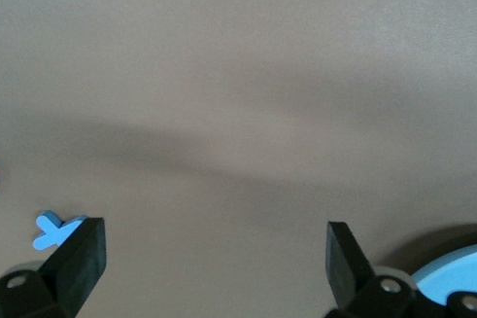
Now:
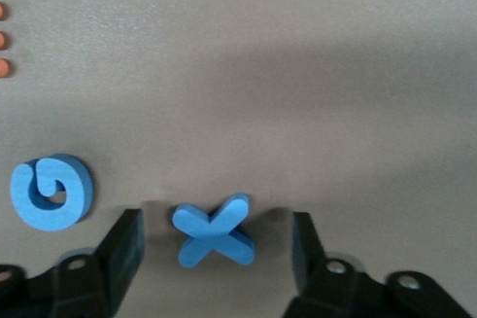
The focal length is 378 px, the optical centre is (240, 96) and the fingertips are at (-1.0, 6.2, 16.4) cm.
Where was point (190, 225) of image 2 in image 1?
[47, 226]
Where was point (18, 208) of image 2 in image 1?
out of view
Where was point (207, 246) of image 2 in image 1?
[52, 241]
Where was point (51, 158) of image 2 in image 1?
out of view
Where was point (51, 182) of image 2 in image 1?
out of view
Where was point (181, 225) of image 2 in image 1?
[40, 224]
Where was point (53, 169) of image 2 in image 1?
out of view
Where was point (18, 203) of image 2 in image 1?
out of view
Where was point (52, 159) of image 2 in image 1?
out of view
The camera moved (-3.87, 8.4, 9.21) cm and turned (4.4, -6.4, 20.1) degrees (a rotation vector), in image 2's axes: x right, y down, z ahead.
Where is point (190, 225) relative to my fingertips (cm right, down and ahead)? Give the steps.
Match in image 1: (47, 226)
Lens distortion: small
With the camera's turn undone = (47, 226) rotated by (-4.4, 6.4, -20.1) degrees = (151, 304)
Disparity in y = 304 − 225 = 79 px
Pixels from centre = 304 − 96 = 208 px
Depth = (focal length × move down − pixels from centre × move ahead) ÷ disparity = (378 × 8.4 − 208 × 9.21) ÷ 79 = (3175.2 − 1915.68) ÷ 79 = 1259.52 ÷ 79 = 15.9 cm
Right of the camera = (x − centre x) × depth ÷ focal length = (190 − 240) × 15.9 ÷ 378 = -2.1 cm
Down from the camera = (y − centre y) × depth ÷ focal length = (225 − 96) × 15.9 ÷ 378 = 5.4 cm
Offset = (right, down, depth) − fingertips = (-2.1, 5.4, 15.9) − (-1.0, 6.2, 16.4) = (-1.1, -0.8, -0.5) cm
Between the fingers? yes
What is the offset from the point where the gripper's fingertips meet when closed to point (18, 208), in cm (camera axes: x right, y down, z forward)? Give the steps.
Match in image 1: out of view, so can't triangulate
Depth ≈ 15.4 cm
Right of the camera = (x − centre x) × depth ÷ focal length = (18 − 240) × 15.4 ÷ 378 = -9.0 cm
Down from the camera = (y − centre y) × depth ÷ focal length = (208 − 96) × 15.4 ÷ 378 = 4.6 cm
Offset = (right, down, depth) − fingertips = (-9.0, 4.6, 15.4) − (-1.0, 6.2, 16.4) = (-8.0, -1.6, -1.0) cm
Between the fingers? no
